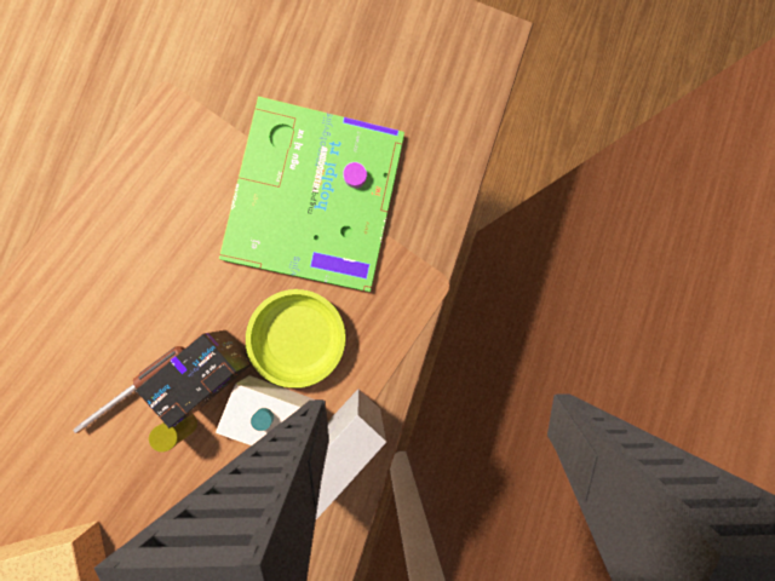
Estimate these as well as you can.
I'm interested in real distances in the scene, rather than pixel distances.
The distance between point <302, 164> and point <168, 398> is 267 millimeters.
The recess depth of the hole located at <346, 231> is 7 millimeters.
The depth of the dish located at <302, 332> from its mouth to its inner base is 19 millimeters.
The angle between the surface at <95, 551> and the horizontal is 90 deg.
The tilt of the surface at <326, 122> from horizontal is 0 deg.
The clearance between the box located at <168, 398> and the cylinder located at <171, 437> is 6 millimeters.
